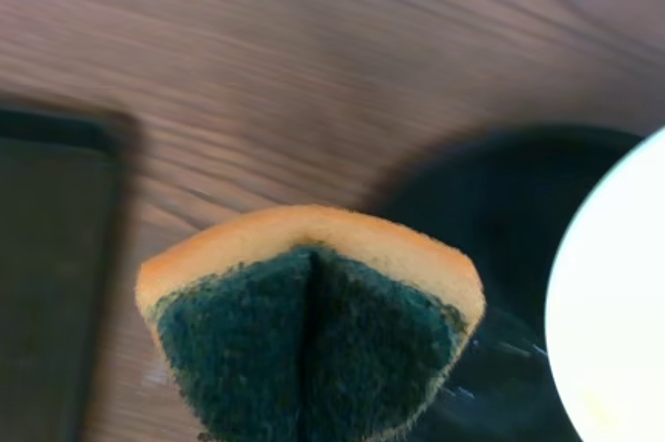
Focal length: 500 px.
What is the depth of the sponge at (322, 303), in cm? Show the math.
True size: about 3.8 cm
Edge pixels: (197, 415), (405, 229)
Size in the image = sqrt((405 - 197)^2 + (415 - 229)^2) = 279 px
Depth = focal length * true size / size in the image = 500 * 3.8 / 279 = 6.8 cm
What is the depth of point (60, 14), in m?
0.336
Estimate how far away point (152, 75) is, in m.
0.335
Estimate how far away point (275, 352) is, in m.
0.065
